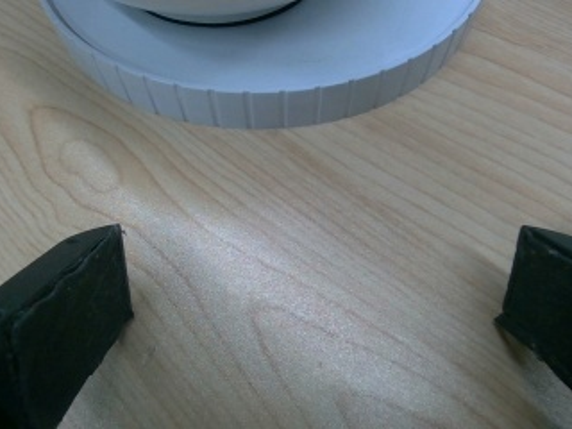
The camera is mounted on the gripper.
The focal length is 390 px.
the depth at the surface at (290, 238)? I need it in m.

0.105 m

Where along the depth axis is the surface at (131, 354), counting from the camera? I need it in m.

0.091 m

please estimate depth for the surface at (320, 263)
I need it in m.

0.102 m

